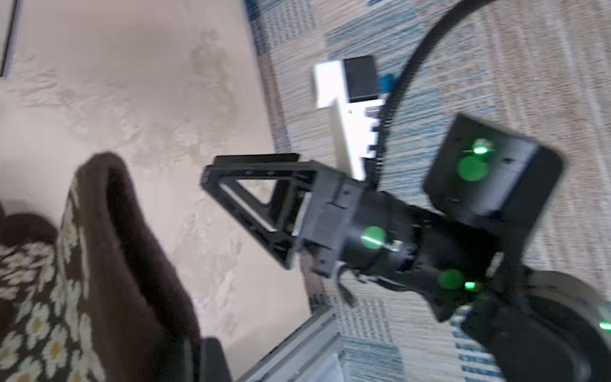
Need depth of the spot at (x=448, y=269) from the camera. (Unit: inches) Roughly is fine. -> roughly 12 inches
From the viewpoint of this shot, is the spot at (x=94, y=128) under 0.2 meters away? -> no
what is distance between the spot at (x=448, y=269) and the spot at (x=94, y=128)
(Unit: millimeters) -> roughly 351 millimeters
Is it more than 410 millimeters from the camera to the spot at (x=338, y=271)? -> no
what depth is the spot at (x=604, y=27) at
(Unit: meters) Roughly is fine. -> roughly 0.49 meters
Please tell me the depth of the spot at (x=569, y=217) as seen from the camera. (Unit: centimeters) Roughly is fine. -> roughly 55 centimeters
